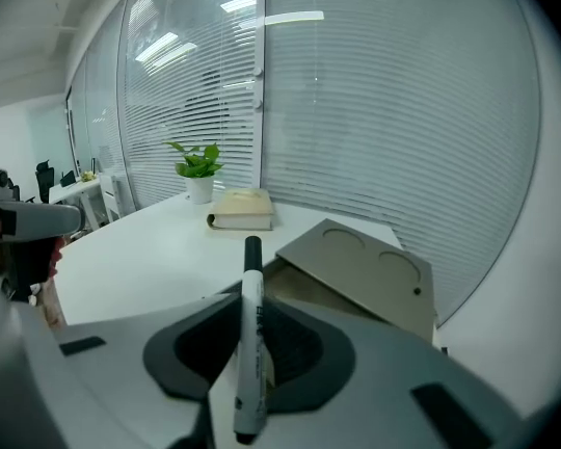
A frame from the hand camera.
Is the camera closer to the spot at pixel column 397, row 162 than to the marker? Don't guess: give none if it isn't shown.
no
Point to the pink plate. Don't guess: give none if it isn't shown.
none
